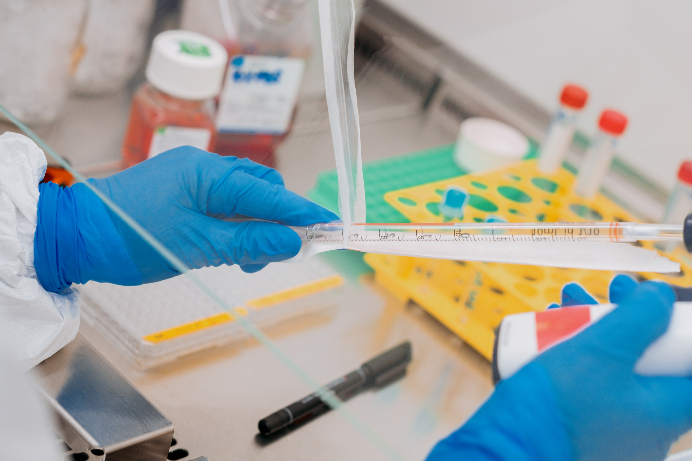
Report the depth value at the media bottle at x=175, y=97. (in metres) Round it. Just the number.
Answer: 0.64
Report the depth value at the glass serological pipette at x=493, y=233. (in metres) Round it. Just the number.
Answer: 0.52
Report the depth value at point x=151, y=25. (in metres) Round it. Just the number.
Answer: 0.69
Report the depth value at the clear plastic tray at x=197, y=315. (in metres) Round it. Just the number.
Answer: 0.58
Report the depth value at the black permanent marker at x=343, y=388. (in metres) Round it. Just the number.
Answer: 0.56
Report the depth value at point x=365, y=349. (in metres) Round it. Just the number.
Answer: 0.61
